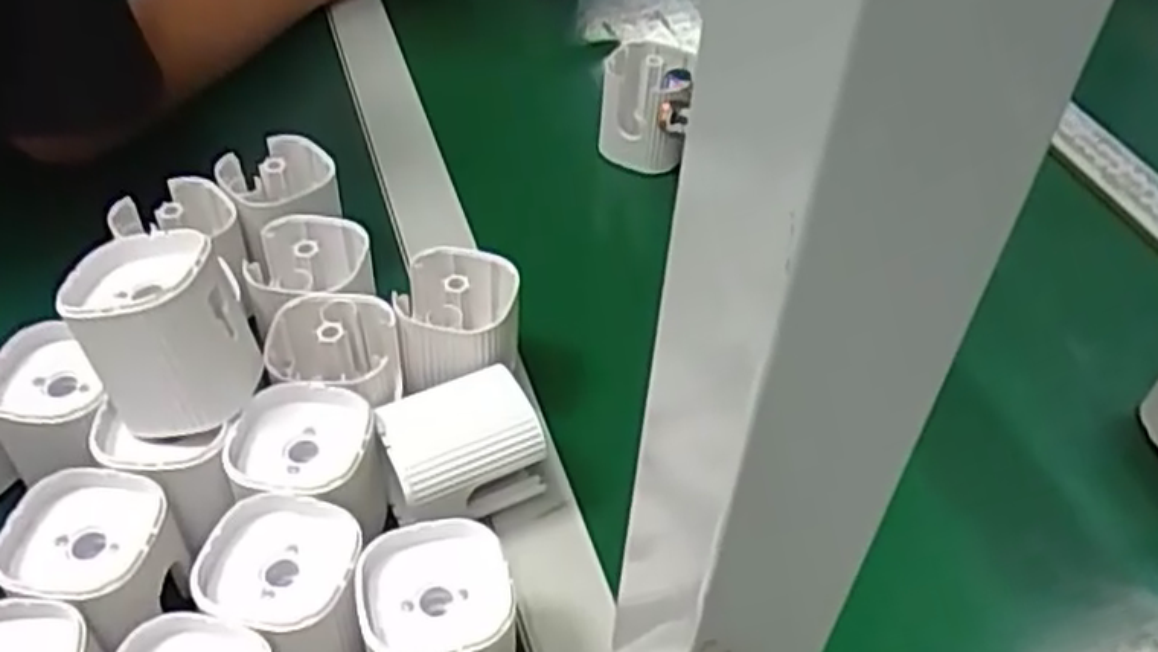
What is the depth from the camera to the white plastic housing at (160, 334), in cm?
40.4
